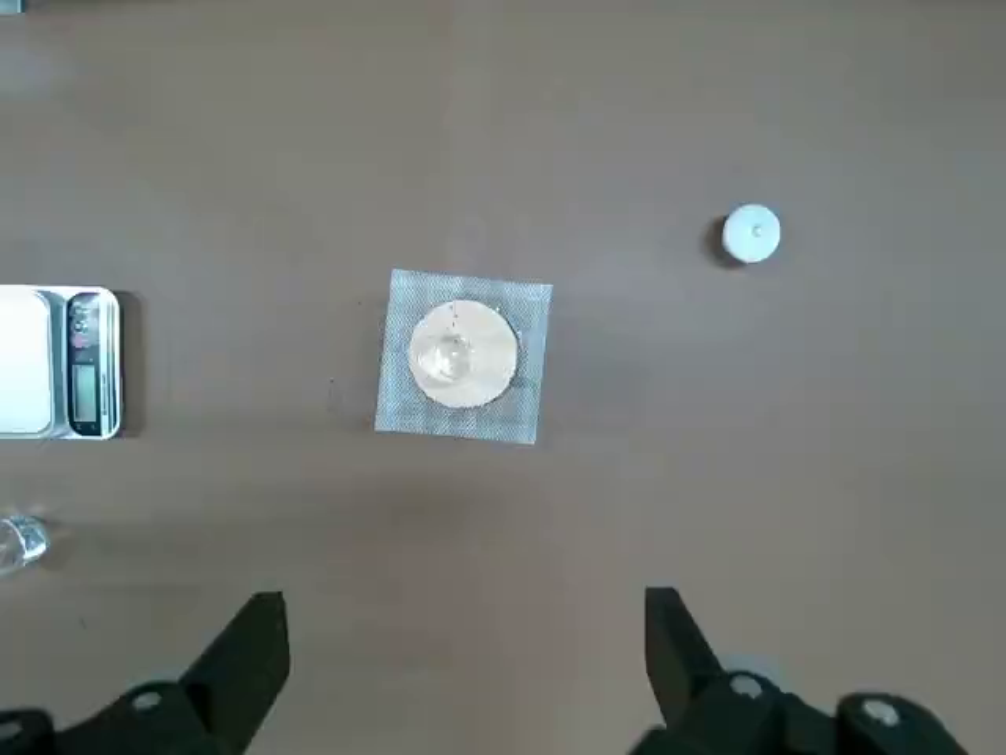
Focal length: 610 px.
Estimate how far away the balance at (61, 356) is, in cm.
59.0
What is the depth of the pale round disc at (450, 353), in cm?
46.7
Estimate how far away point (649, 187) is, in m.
0.581
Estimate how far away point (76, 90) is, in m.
0.591
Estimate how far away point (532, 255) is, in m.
0.588
